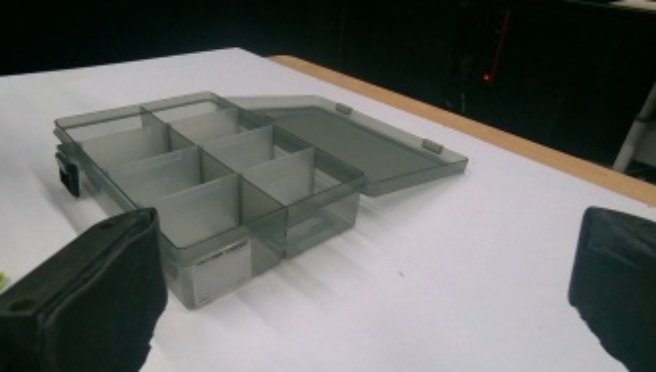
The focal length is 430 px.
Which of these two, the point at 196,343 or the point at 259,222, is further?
the point at 259,222

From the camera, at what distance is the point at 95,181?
27.0 centimetres

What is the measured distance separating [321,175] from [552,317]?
0.168m

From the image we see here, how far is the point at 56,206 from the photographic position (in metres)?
0.289

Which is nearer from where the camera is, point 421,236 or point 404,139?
point 421,236

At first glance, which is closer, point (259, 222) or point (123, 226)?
point (123, 226)

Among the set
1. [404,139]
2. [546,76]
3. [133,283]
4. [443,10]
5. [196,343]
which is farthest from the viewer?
[443,10]

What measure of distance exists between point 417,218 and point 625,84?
1.580 meters

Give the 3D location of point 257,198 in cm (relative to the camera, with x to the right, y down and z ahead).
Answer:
(-4.2, 0.8, 25.6)

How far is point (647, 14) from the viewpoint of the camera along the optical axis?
933 millimetres

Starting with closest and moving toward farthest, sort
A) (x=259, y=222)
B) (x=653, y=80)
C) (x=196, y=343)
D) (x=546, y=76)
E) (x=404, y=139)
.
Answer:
(x=196, y=343) → (x=259, y=222) → (x=404, y=139) → (x=653, y=80) → (x=546, y=76)

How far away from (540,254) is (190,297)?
0.737ft

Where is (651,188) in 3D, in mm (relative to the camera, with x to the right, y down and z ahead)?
(311, 3, 411)

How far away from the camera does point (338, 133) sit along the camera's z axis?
0.430 metres

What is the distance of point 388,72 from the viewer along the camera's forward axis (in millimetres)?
2048

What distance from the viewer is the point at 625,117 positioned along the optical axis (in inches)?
60.19

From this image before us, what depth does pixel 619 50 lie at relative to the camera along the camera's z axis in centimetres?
148.0

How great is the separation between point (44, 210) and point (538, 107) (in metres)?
1.781

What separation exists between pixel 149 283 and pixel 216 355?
0.136 m

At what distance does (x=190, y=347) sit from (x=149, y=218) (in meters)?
0.143

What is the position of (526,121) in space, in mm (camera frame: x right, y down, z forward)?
(809, -261, 1752)

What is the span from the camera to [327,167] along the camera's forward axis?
30.1 cm

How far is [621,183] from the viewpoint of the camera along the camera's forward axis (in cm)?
41.5
